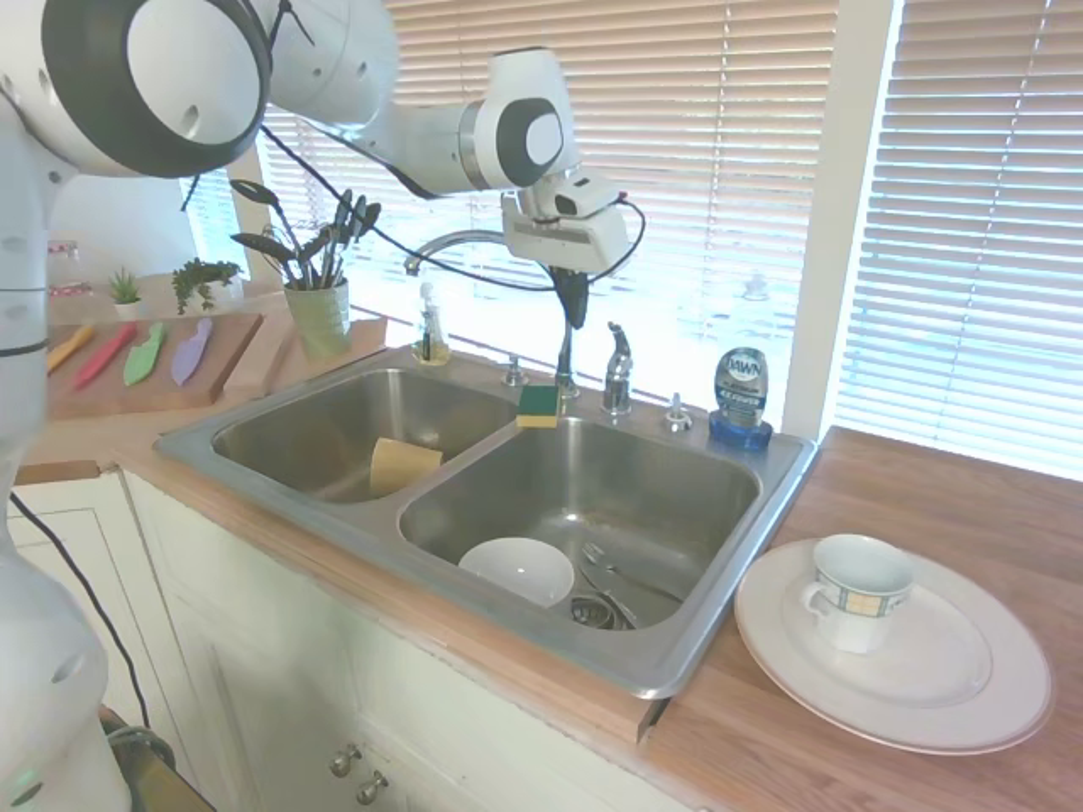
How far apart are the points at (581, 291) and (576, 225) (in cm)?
12.2
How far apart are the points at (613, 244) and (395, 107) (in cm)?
27.9
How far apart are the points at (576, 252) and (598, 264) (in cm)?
3.7
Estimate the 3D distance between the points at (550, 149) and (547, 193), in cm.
7.0
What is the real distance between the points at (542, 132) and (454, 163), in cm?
9.7
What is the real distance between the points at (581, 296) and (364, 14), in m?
0.467
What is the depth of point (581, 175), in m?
0.784
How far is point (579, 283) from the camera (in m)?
0.868
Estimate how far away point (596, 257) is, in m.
0.790
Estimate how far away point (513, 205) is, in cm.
86.4
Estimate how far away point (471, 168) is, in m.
0.688
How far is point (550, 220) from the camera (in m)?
0.807
